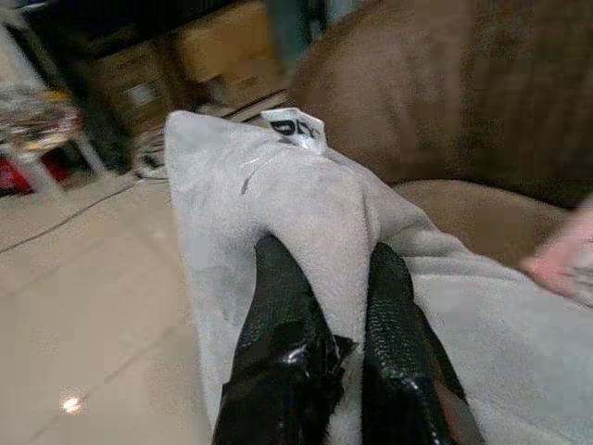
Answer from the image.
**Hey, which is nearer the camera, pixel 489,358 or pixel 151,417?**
Pixel 489,358

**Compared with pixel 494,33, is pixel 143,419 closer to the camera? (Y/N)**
N

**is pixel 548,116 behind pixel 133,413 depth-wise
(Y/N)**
N

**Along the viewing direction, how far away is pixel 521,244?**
56.3 cm

